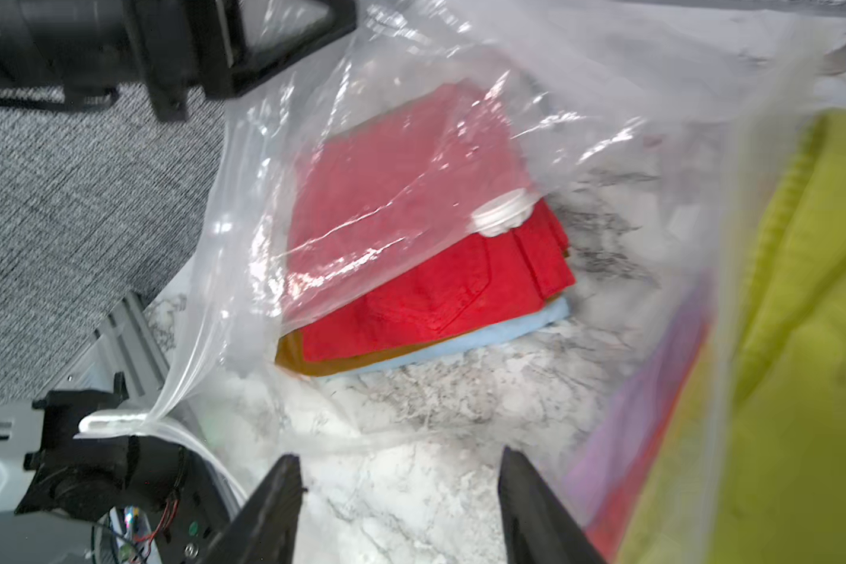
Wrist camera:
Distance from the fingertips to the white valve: 17.5 centimeters.
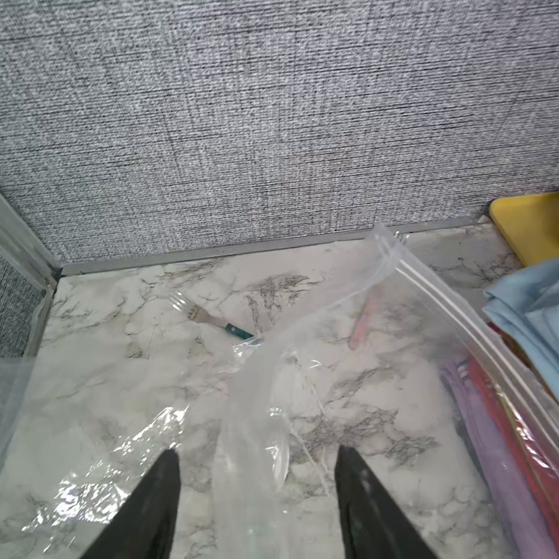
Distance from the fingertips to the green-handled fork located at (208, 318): 39.0 centimeters.
